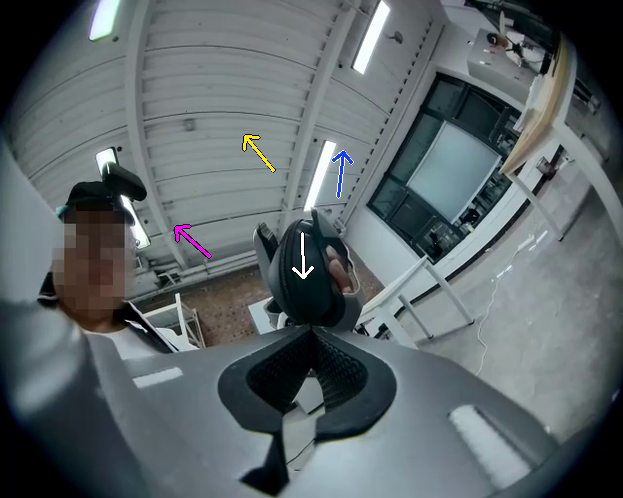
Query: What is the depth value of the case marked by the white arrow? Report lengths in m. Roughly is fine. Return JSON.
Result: {"result_m": 0.1}
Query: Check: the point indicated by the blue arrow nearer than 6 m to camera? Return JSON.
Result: {"result": true}
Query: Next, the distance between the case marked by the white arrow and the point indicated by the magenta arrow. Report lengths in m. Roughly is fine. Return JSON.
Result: {"result_m": 2.8}
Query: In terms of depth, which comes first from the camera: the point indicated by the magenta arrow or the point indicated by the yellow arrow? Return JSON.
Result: {"result": "point indicated by the yellow arrow"}
